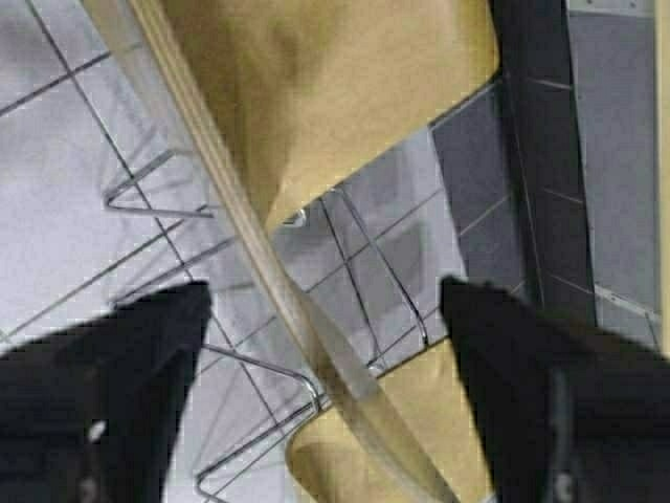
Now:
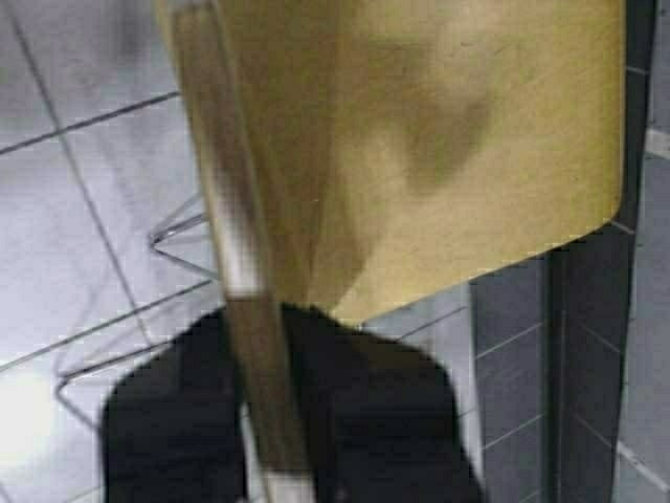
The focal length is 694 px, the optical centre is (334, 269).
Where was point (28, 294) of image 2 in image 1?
[69, 229]
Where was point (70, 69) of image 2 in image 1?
[69, 14]
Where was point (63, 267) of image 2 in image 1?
[94, 199]
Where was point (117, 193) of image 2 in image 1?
[129, 124]
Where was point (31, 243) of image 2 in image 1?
[64, 181]
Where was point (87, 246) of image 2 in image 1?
[112, 177]
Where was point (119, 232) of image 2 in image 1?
[137, 160]
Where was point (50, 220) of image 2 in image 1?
[76, 157]
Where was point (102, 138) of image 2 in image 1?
[107, 75]
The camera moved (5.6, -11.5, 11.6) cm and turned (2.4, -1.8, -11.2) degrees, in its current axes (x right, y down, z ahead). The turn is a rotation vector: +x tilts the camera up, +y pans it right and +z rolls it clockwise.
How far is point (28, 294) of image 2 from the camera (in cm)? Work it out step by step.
In image 1: (69, 229)
Lens distortion: small
With the camera's turn undone = (69, 229) rotated by (-2.4, 1.8, 11.2) degrees = (104, 210)
Shift in y = 210 − 294 = -84 px
Pixels from centre = 210 − 269 = -59 px
Depth = (focal length × move down − pixels from centre × move ahead) ÷ shift = (694 × (-11.5) − (-59) × 11.6) ÷ (-84) = (-7981 − (-684.4)) ÷ (-84) = -7296.6 ÷ (-84) = 86.9 cm
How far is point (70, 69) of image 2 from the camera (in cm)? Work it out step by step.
In image 1: (69, 14)
Lens distortion: small
With the camera's turn undone = (69, 14) rotated by (-2.4, 1.8, 11.2) degrees = (148, 6)
Shift in x = 148 − 70 = 78 px
Pixels from centre = 148 − 334 = -186 px
Depth = (focal length × move right − pixels from centre × move ahead) ÷ shift = (694 × 5.6 − (-186) × 11.6) ÷ 78 = (3886.4 − (-2157.6)) ÷ 78 = 6044 ÷ 78 = 77.5 cm
